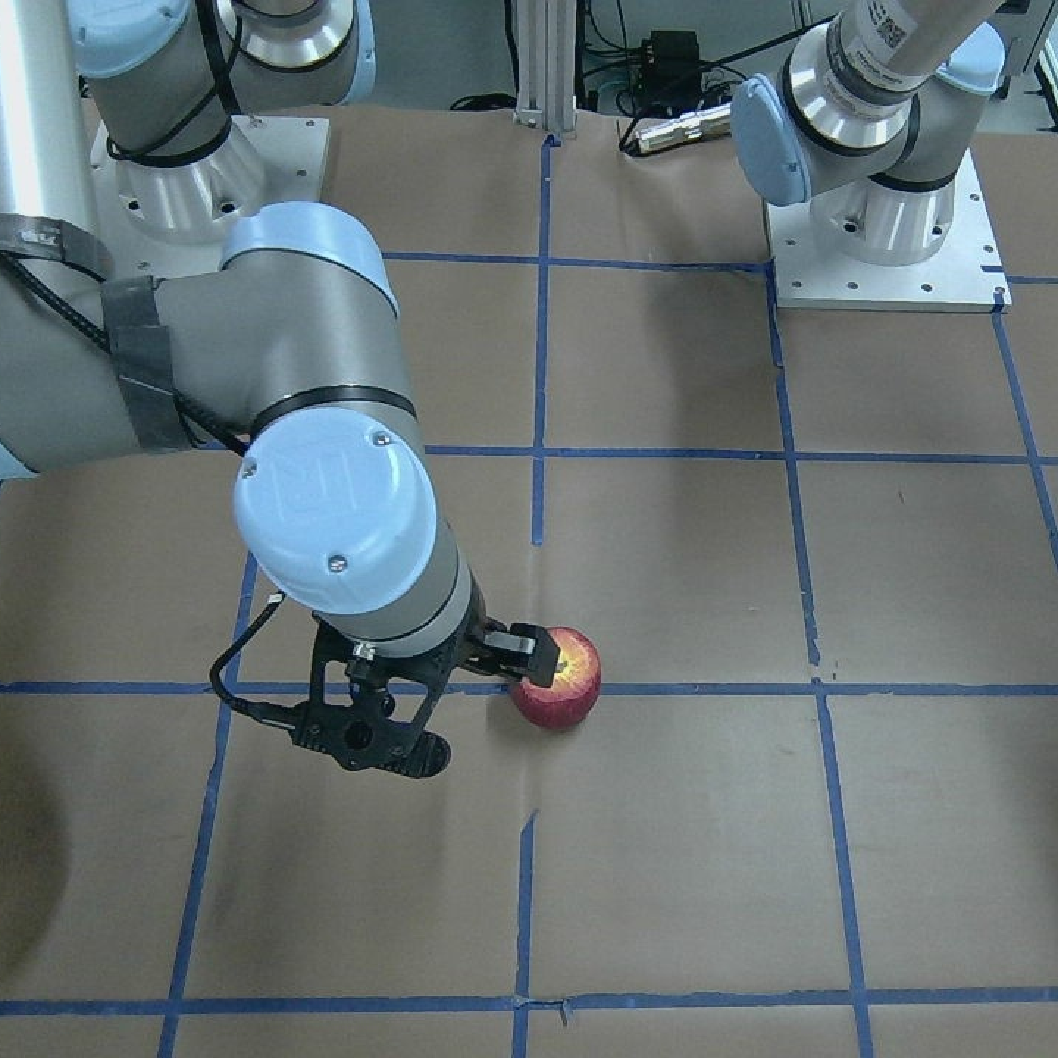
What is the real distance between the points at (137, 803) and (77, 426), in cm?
45.3
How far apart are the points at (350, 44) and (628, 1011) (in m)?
0.849
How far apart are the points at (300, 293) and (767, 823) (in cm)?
54.9
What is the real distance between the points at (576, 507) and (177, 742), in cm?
38.9
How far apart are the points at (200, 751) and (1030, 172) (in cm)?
109.0
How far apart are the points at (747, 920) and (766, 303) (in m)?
0.622
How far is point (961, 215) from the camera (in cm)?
113.2
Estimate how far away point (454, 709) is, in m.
0.845
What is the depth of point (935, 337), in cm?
106.9
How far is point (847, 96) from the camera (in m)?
0.837
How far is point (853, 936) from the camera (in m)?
0.768
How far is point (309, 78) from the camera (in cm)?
93.8
